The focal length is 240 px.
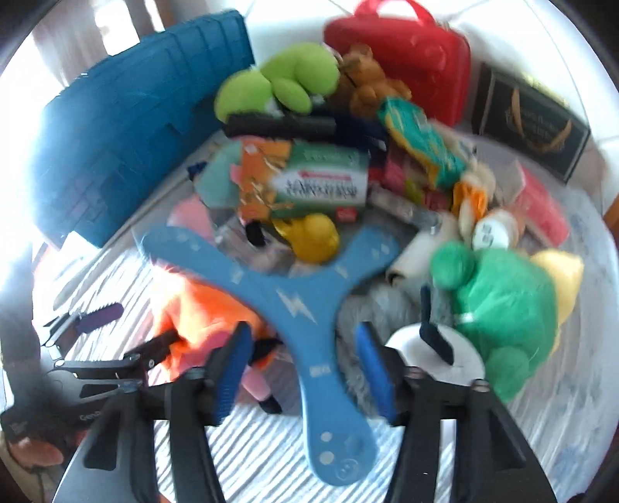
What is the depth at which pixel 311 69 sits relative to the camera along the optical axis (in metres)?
0.241

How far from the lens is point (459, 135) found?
0.295 metres

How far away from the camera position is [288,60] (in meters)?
0.241

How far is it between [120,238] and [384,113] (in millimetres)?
468

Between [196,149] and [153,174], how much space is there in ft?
0.411

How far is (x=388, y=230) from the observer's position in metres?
0.267

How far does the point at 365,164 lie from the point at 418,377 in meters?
0.228

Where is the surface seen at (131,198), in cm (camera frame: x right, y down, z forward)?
(-32.4, -12.2, 34.8)

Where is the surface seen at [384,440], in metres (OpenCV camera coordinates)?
(0.070, 0.154, 0.159)

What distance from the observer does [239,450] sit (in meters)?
0.169

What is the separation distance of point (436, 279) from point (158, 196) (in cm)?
46.0

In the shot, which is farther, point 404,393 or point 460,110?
point 460,110

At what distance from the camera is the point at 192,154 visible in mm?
441

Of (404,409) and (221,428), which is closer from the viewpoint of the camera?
(404,409)

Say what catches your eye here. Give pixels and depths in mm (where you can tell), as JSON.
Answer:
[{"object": "orange-green box", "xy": [305, 181], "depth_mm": 233}, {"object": "green plush", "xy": [499, 302], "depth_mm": 121}, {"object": "red case", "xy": [402, 50]}, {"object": "yellow duck", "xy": [313, 240], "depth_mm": 223}, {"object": "black gift bag", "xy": [533, 131]}, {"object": "blue three-armed boomerang", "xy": [298, 305]}]

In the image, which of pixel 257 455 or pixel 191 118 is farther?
pixel 191 118

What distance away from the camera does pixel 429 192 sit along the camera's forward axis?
0.244m

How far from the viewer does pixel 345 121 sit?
0.869 feet
